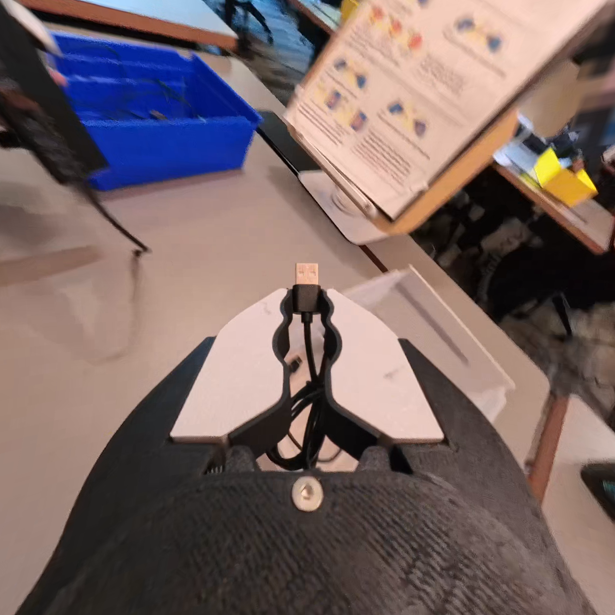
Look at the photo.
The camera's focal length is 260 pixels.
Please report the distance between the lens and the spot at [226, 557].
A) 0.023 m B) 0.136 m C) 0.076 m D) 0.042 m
D
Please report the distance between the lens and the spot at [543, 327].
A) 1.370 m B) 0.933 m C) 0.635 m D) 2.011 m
D
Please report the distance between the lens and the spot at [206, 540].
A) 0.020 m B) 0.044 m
B
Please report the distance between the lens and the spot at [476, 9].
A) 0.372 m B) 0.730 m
A
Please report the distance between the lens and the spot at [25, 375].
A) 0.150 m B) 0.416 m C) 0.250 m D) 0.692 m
C
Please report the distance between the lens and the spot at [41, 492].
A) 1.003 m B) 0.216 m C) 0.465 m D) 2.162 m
B
